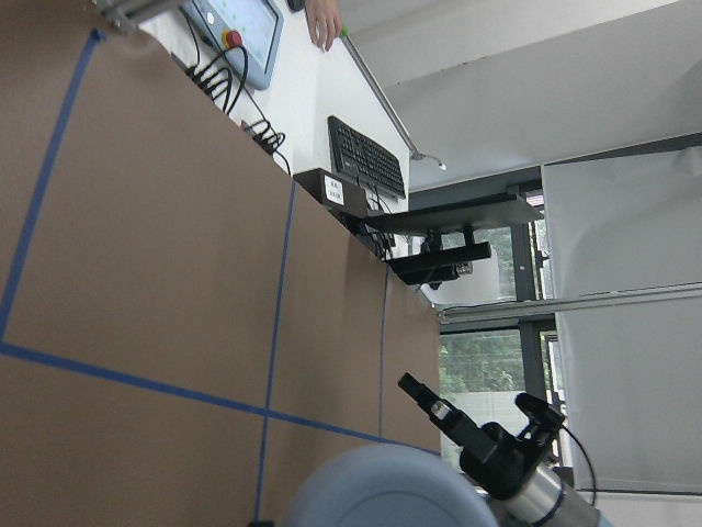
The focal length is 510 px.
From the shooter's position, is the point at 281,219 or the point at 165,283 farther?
the point at 281,219

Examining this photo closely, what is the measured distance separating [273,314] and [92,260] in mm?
306

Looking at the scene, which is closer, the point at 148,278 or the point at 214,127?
the point at 148,278

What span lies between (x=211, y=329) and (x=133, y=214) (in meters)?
0.18

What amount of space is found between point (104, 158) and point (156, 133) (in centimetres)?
8.9

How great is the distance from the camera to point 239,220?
0.76 meters

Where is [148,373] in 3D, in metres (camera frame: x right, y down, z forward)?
(-0.232, 0.124, 0.583)

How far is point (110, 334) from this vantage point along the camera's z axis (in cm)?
54.6

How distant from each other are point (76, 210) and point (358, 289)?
55.9 centimetres

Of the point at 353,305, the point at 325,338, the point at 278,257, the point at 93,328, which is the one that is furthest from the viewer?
the point at 353,305

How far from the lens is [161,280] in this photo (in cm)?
61.9

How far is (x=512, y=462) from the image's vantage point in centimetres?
58.2

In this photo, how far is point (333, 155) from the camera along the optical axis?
143.6cm

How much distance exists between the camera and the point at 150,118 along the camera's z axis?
631mm

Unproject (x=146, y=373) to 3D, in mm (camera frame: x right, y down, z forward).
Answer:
(-233, 123, 581)

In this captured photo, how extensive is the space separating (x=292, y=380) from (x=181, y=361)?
220 mm

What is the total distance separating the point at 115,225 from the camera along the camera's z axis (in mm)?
569

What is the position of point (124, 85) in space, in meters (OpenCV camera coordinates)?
(-0.268, -0.214, 0.602)

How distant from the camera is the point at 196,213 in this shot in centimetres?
68.4

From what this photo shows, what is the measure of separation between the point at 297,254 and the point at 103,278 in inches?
14.48

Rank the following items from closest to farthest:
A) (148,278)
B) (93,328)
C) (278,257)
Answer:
1. (93,328)
2. (148,278)
3. (278,257)

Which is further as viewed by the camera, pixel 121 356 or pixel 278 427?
pixel 278 427

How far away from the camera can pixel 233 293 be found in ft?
2.38
